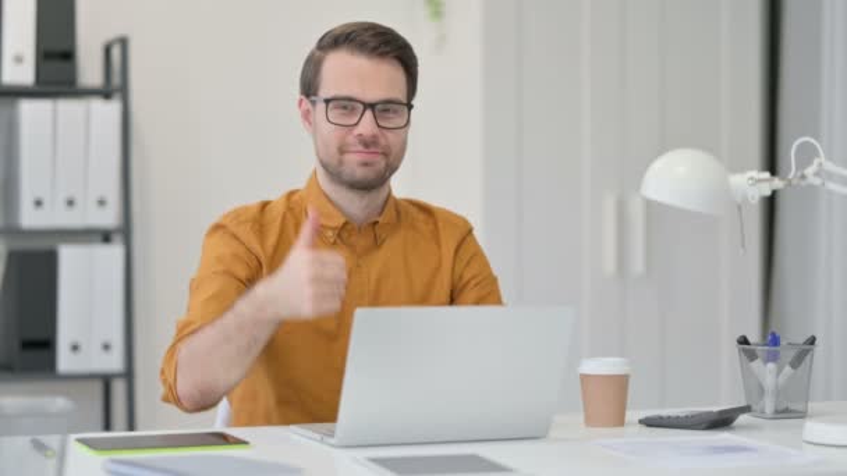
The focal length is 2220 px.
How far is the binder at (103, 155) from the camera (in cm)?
600.8
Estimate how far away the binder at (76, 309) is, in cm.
596.6
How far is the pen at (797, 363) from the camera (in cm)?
370.9
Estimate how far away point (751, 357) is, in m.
3.75
